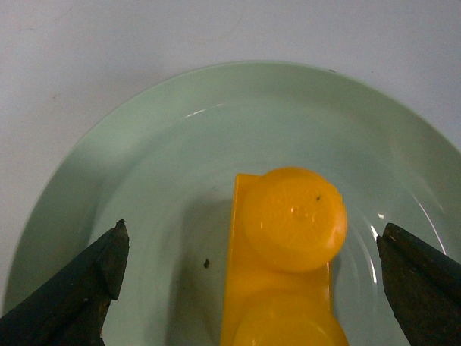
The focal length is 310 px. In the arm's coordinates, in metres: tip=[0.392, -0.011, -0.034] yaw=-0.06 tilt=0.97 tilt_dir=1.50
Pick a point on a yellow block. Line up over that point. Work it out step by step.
Yellow block: at (283, 263)
Spot straight below the gripper: (251, 239)
Offset right in the image ≈ 0.006 m
Offset up in the image ≈ -0.011 m
Image right, in the arm's axes = (cos(yaw), sin(yaw)) = (cos(-0.06), sin(-0.06)) = (0.998, -0.060)
Image up, in the arm's axes = (-sin(yaw), cos(yaw)) = (0.060, 0.998)
Move = offset right · image right + offset up · image up = 0.006 · (0.998, -0.060) + (-0.011) · (0.060, 0.998) = (0.005, -0.011) m
Target = tip + move = (0.392, -0.011) + (0.005, -0.011) = (0.397, -0.022) m
Length of the move = √(0.005² + (-0.011)²) = 0.012 m
Lined up already (within 0.02 m)? 0.012 < 0.02, so yes
